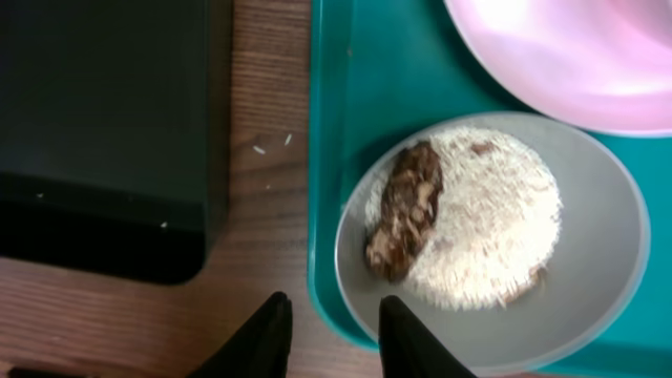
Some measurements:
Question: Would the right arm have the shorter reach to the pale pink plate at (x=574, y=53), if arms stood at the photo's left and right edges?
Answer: yes

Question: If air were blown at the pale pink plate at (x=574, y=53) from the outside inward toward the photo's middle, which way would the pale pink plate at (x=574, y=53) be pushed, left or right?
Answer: left

